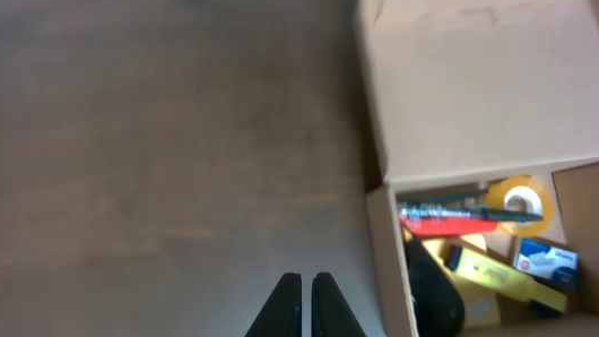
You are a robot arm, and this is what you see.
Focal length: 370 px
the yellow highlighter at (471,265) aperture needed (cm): 2.5
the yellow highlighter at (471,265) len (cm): 11.6
